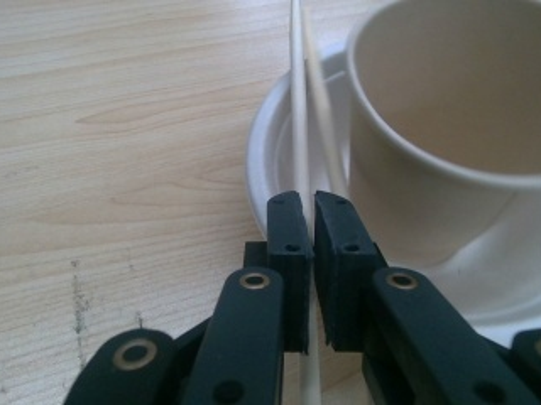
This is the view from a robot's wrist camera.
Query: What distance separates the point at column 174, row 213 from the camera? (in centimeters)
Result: Somewhere near 16.8 cm.
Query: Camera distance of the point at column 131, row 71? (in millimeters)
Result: Roughly 220 mm.
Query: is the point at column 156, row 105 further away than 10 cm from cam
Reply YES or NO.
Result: YES
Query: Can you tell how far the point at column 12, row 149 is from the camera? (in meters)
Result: Roughly 0.180 m from the viewpoint.
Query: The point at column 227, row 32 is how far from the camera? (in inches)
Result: Around 10.0 in.
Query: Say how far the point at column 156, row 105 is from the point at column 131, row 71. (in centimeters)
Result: Straight line: 3.5 cm.
